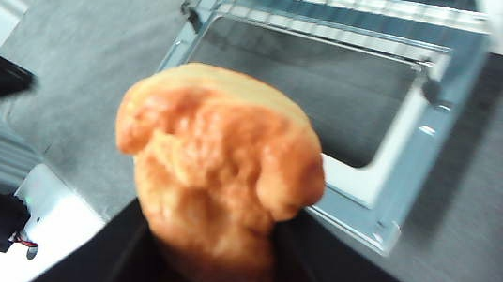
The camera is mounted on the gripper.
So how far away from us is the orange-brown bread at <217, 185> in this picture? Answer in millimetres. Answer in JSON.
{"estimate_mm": 84}
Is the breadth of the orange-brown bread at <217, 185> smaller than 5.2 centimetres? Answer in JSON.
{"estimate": true}
